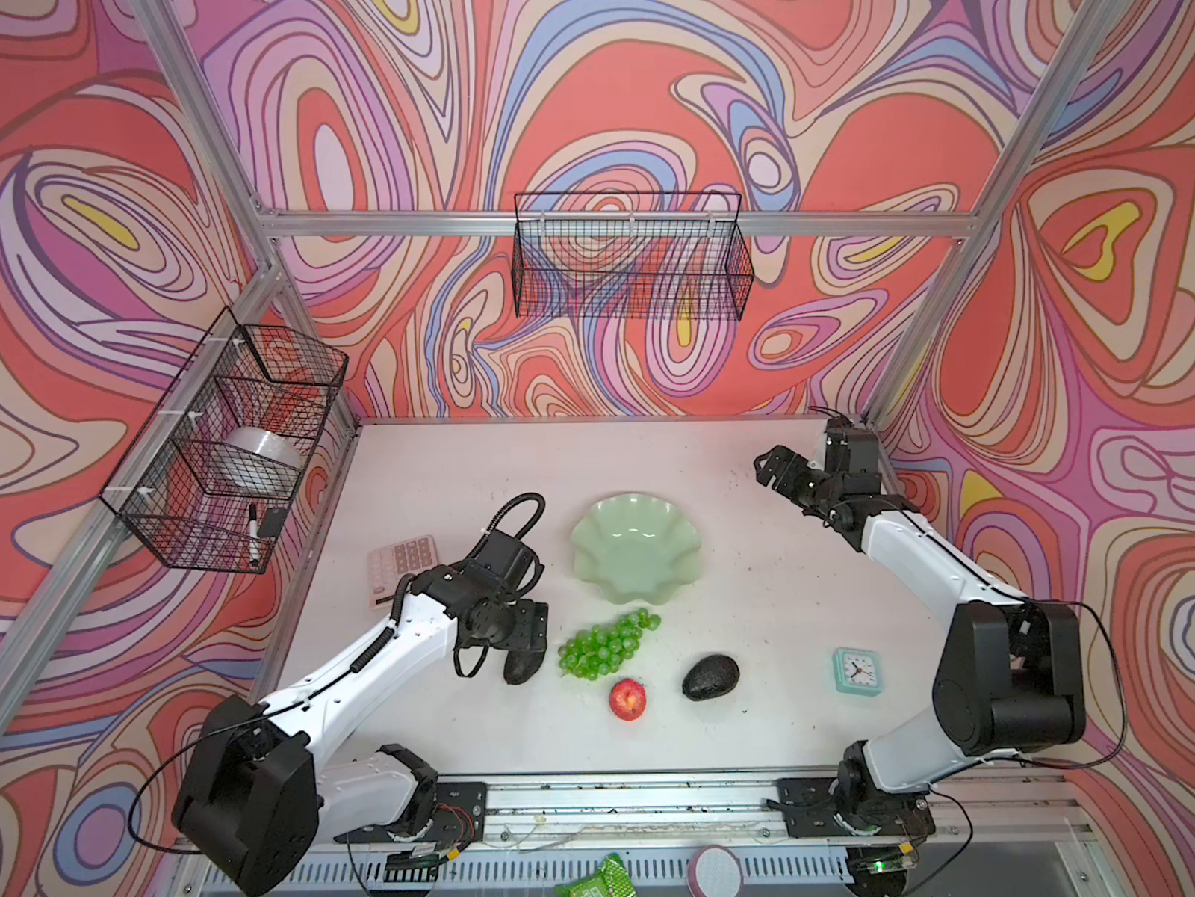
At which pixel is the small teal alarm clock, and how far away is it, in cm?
(857, 670), 85.8 cm
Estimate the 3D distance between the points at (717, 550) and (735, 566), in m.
0.046
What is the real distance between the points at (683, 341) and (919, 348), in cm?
47.9
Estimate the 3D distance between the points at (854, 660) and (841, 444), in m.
0.376
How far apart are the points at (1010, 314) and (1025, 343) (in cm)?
5.8
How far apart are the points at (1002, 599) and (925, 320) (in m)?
0.762
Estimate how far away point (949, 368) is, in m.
1.047
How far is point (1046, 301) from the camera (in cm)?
80.6
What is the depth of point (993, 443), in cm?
90.8
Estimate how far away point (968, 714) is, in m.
0.469
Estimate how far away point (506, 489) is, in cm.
111.4
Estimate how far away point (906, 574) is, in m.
0.526
